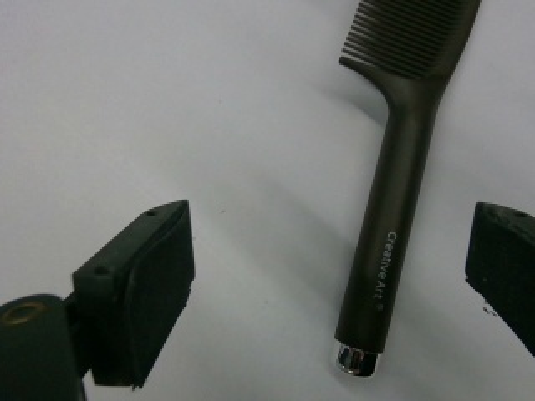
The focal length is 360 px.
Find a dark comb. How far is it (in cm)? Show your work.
Location: (405, 35)
Edges: (346, 39), (465, 39)
Apparent size = 465 − 346 = 119 px
Actual size ≈ 5.2 cm
Depth = focal length × actual size / apparent size = 360 × 5.2 / 119 = 15.7 cm
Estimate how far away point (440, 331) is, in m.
0.147
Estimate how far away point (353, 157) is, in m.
0.158
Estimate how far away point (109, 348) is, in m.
0.062
